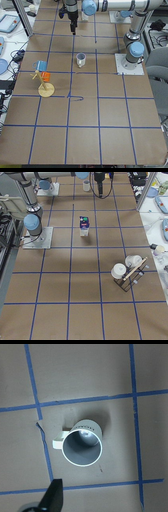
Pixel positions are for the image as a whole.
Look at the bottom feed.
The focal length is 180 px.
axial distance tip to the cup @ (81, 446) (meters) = 0.302
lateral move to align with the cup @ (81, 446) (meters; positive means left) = 0.066
